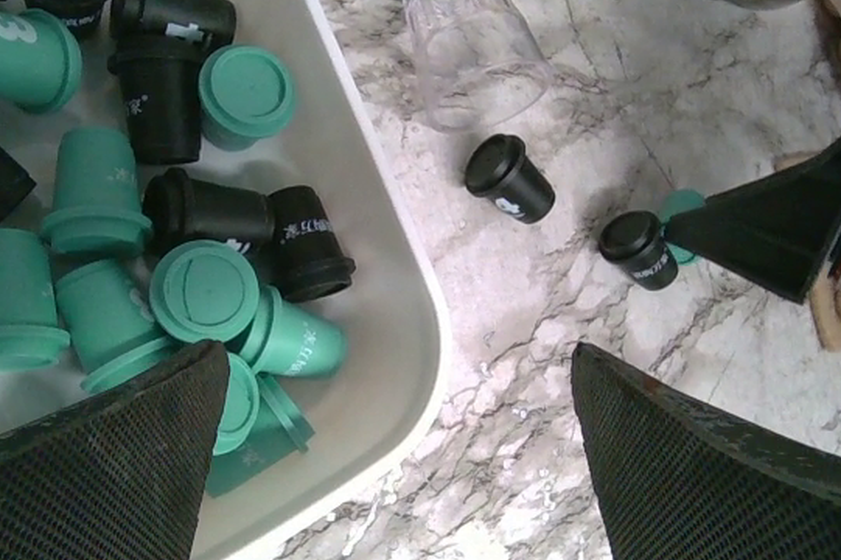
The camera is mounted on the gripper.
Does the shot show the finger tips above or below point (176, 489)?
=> above
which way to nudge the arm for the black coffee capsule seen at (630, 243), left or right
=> right
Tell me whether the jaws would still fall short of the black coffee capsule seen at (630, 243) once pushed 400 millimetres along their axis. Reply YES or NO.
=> NO
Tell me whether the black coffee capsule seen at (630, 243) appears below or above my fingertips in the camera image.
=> above
